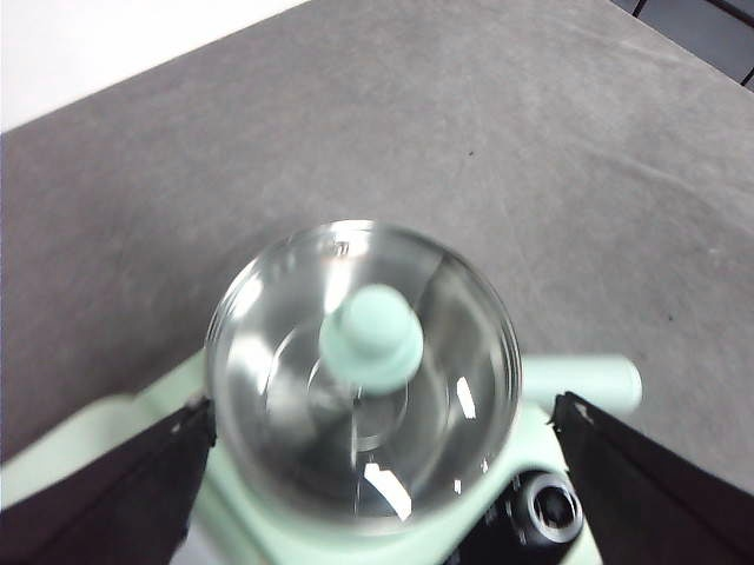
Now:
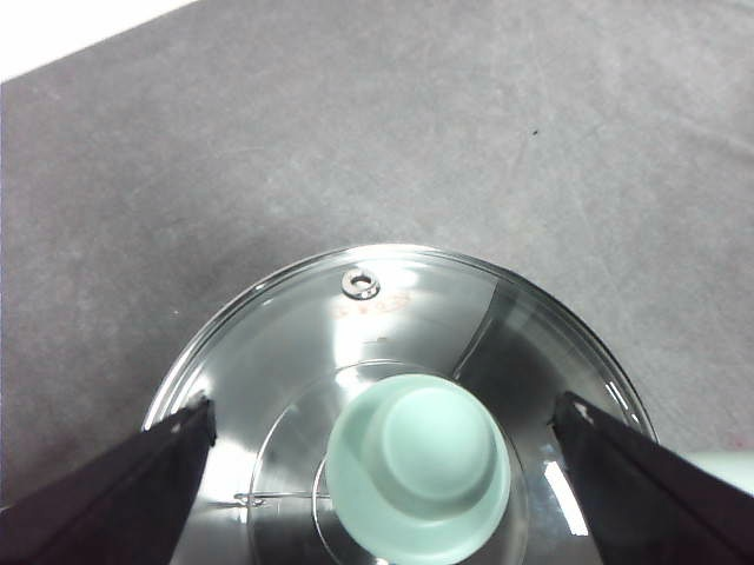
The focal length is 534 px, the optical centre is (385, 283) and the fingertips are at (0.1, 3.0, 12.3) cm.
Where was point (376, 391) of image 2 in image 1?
[349, 298]
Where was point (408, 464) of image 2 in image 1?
[365, 326]
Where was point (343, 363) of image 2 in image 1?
[330, 305]
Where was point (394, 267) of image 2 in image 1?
[359, 236]
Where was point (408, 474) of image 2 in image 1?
[365, 332]
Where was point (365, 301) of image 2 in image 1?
[341, 258]
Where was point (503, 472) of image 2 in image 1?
[417, 336]
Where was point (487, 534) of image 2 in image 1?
[409, 369]
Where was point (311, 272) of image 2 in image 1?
[306, 238]
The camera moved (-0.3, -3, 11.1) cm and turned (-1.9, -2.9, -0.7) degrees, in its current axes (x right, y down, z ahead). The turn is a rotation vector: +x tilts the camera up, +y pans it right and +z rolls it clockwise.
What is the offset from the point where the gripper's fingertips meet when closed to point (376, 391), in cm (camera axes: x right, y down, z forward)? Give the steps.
Same point in image 1: (349, 298)
Lens distortion: small
With the camera's turn undone = (349, 298) rotated by (1.9, 2.9, 0.7) degrees = (376, 280)
Shift in y = 280 − 391 = -111 px
Pixels from centre = 280 − 283 = -3 px
Depth = (focal length × move down − pixels from centre × move ahead) ÷ shift = (534 × (-3) − (-3) × 11.1) ÷ (-111) = (-1602 − (-33.3)) ÷ (-111) = -1568.7 ÷ (-111) = 14.1 cm
Right of the camera = (x − centre x) × depth ÷ focal length = (376 − 385) × 14.1 ÷ 534 = -0.2 cm
Down from the camera = (y − centre y) × depth ÷ focal length = (391 − 283) × 14.1 ÷ 534 = 2.9 cm
From the fingertips = (right, down, depth) − fingertips = (-0.2, 2.9, 14.1) − (0.1, 3.0, 12.3) = (-0.3, -0.1, 1.8) cm
Is that point where the fingertips would close? no
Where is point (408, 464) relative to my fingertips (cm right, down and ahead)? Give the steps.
Same point in image 1: (365, 326)
Lens distortion: small
With the camera's turn undone = (365, 326) rotated by (1.9, 2.9, 0.7) degrees = (392, 308)
Shift in y = 308 − 464 = -156 px
Pixels from centre = 308 − 283 = 25 px
Depth = (focal length × move down − pixels from centre × move ahead) ÷ shift = (534 × (-3) − 25 × 11.1) ÷ (-156) = (-1602 − 277.5) ÷ (-156) = -1879.5 ÷ (-156) = 12.0 cm
Right of the camera = (x − centre x) × depth ÷ focal length = (408 − 385) × 12.0 ÷ 534 = 0.5 cm
Down from the camera = (y − centre y) × depth ÷ focal length = (464 − 283) × 12.0 ÷ 534 = 4.1 cm
From the fingertips = (right, down, depth) − fingertips = (0.5, 4.1, 12.0) − (0.1, 3.0, 12.3) = (0.4, 1.1, -0.3) cm
Is that point where the fingertips would close? yes
